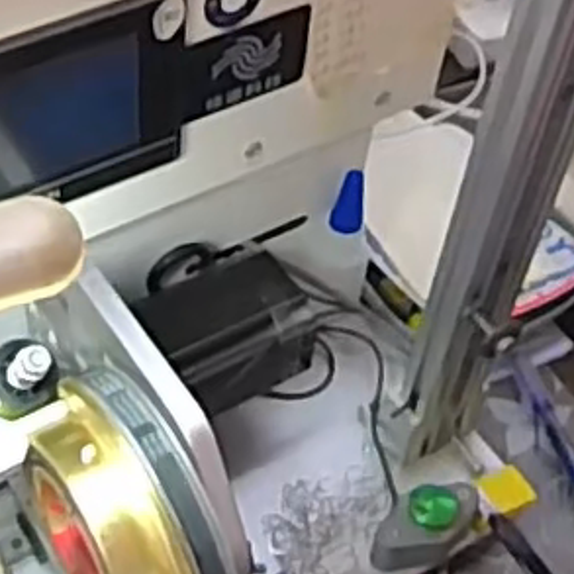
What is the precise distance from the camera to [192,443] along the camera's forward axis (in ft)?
1.348

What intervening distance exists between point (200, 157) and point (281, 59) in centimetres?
5.6

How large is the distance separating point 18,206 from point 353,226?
1.253 feet

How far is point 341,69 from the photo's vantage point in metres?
0.500

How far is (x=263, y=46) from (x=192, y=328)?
16.0 cm

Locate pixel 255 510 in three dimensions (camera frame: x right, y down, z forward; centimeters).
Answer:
(-1.7, 11.7, 60.0)

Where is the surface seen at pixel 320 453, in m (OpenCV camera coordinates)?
(0.017, 0.091, 0.631)

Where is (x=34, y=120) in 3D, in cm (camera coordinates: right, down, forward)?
(-16.3, -10.8, 72.0)

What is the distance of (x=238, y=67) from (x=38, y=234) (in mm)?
214

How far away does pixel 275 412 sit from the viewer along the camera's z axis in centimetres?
64.8

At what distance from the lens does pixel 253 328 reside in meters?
0.553

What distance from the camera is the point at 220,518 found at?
412 mm

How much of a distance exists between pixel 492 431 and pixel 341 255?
13.6 cm

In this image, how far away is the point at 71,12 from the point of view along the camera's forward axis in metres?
0.386

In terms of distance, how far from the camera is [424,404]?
0.593m

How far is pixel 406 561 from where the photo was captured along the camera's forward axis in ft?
1.897

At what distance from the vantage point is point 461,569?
62.2 centimetres
